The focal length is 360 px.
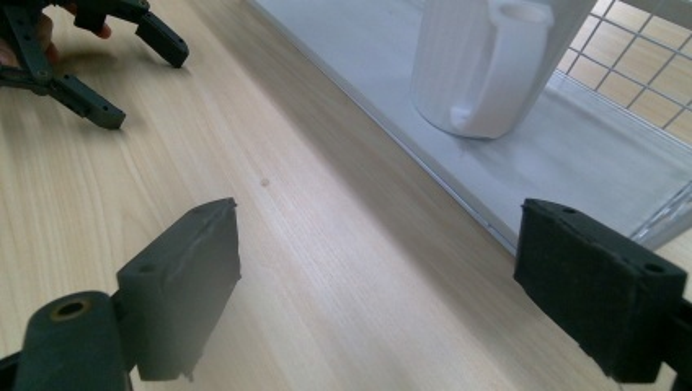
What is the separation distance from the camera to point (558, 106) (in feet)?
0.837

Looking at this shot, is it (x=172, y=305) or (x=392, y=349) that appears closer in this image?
(x=172, y=305)

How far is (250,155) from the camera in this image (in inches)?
9.37

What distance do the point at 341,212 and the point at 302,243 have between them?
3.0cm

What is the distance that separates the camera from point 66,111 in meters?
0.259

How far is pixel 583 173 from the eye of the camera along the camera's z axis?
21.6cm

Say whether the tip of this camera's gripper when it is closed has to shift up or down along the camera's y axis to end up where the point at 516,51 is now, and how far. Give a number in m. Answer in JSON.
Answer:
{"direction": "up", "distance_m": 0.068}

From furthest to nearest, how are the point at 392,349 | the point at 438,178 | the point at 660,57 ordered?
1. the point at 660,57
2. the point at 438,178
3. the point at 392,349

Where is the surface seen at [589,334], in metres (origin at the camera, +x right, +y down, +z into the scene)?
(0.052, 0.030, 0.075)

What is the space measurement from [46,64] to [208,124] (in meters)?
0.099

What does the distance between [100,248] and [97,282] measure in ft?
0.069

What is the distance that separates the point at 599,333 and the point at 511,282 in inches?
4.82

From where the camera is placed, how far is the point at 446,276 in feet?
0.621

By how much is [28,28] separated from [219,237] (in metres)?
0.238

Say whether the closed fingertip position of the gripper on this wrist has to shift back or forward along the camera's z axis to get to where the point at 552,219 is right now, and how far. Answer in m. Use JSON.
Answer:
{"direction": "back", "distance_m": 0.028}

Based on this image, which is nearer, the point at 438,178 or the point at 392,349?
the point at 392,349

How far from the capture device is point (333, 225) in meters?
0.207

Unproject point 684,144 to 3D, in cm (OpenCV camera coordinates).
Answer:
(22.5, -3.4, 23.4)

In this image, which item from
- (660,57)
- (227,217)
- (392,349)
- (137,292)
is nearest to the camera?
(137,292)

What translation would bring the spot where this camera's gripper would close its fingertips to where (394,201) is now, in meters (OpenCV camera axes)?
(0.021, -0.003, 0.106)

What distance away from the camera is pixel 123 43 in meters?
0.316

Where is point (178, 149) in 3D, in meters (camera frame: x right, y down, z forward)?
(-0.113, -0.031, 0.240)

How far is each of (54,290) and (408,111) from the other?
230 millimetres

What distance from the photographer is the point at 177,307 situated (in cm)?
6.8

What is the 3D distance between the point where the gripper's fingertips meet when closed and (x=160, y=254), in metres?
0.062

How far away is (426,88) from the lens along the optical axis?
221 mm

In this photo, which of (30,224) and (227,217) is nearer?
(227,217)
